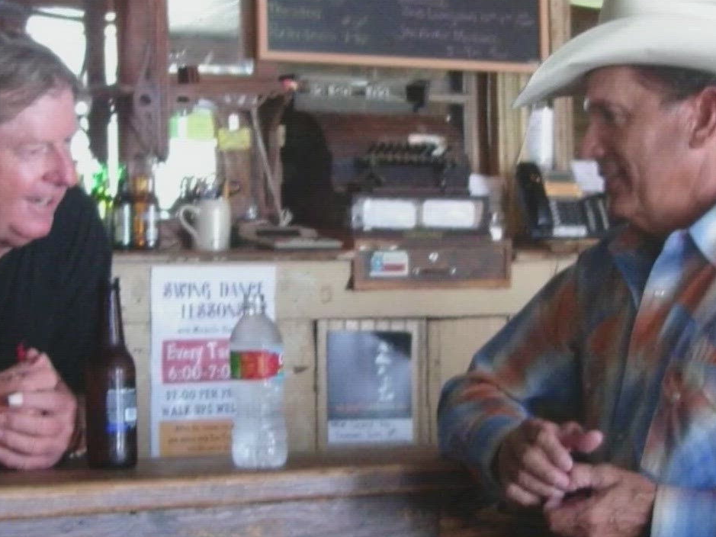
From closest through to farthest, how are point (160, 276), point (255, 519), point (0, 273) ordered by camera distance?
point (255, 519), point (0, 273), point (160, 276)

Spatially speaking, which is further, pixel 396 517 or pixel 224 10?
pixel 224 10

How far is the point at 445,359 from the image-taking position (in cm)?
443

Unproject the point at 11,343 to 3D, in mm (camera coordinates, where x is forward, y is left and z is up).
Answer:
(2176, 542, -118)

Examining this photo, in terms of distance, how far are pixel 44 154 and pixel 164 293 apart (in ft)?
6.59

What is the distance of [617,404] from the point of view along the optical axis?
1.76m

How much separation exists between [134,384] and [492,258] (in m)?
2.56

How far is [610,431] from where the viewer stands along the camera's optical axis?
1.76 meters

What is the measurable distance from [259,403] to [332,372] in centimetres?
216

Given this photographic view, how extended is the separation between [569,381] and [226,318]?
7.60 ft

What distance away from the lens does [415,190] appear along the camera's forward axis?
4380mm

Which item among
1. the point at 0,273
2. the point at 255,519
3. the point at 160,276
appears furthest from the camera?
the point at 160,276

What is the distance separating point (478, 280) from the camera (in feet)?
14.6

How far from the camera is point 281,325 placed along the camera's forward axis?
424 centimetres

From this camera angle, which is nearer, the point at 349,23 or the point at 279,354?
the point at 279,354

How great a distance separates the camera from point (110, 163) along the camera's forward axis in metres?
4.42

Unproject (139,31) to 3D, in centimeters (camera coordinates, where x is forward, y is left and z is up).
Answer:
(430, 68, 73)

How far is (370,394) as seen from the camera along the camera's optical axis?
171 inches

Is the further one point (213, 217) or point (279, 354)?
point (213, 217)

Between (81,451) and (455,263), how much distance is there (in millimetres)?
2316

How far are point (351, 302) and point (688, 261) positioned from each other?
261 cm

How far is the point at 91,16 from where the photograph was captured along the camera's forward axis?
14.7ft

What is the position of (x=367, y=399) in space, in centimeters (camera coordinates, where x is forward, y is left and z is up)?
(435, -3, -41)
